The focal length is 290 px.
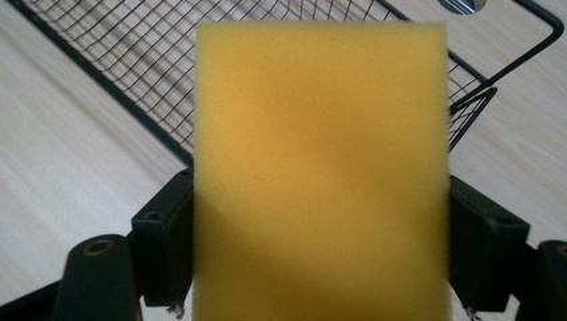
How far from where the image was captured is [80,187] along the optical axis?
224 millimetres

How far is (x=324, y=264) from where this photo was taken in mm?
75

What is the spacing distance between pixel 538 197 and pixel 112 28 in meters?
0.377

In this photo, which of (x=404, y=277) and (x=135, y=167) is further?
(x=135, y=167)

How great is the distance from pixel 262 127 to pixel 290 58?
0.064ft

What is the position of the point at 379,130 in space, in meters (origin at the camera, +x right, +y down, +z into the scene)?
(0.025, -0.008, 0.075)

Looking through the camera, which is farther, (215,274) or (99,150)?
(99,150)

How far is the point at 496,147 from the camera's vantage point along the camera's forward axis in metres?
0.236

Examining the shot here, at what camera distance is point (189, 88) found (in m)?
0.239

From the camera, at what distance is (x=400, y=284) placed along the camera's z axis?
0.075 meters

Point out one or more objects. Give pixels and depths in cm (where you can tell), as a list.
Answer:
- round metal grommet (468, 6)
- yellow sponge (321, 174): 7.5 cm
- black wire basket (134, 67)

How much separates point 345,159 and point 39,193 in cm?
25.4

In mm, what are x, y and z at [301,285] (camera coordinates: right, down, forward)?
(5, 32, 75)

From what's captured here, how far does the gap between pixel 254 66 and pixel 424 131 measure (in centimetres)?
4.7

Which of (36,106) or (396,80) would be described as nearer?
(396,80)

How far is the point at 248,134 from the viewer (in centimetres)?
7.5

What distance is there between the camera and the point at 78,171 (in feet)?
0.740

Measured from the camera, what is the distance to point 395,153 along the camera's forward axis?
75 mm
